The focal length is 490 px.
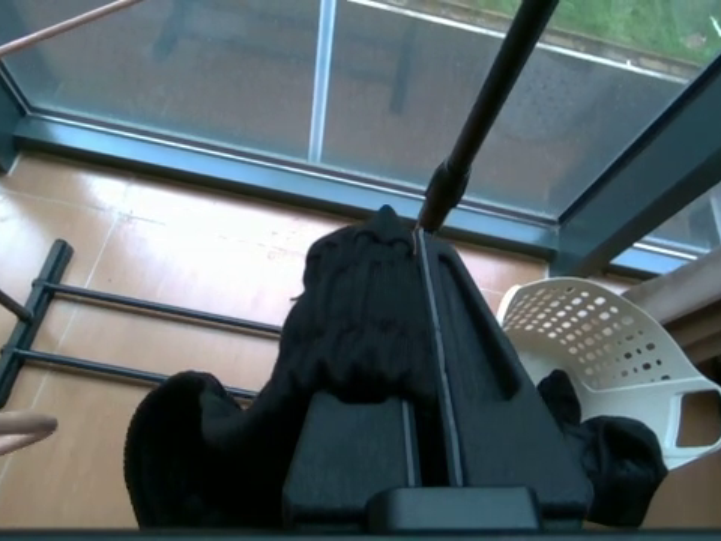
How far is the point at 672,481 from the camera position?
46.70 inches

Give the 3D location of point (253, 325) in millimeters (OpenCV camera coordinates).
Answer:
(-253, 131, 1167)

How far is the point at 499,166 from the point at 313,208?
50.1cm

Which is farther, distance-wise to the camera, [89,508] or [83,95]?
[83,95]

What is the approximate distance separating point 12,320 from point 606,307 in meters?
1.325

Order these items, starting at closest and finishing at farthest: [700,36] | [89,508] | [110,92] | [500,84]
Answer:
1. [500,84]
2. [700,36]
3. [89,508]
4. [110,92]

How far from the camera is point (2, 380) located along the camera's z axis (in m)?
1.032

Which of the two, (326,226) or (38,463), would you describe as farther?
(326,226)

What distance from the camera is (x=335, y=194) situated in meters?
1.312

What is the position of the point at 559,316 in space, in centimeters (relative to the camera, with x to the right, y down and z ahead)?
(46.7, 10.8, 113.4)

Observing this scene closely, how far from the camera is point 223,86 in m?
1.127

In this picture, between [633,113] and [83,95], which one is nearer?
[633,113]

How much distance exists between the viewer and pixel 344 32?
3.105 feet

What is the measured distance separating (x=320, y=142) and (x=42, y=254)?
73.1 cm

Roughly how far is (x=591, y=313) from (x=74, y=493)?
3.793ft

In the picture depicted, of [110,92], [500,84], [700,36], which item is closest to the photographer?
[500,84]

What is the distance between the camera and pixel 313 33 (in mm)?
962

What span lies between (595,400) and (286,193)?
928mm

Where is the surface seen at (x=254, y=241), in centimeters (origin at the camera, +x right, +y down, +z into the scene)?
(-27.5, -7.6, 128.8)

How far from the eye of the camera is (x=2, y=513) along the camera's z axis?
0.963 metres

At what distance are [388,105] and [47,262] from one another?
0.870m

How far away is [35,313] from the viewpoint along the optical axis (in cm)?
110.8

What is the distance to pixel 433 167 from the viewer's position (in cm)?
126.8
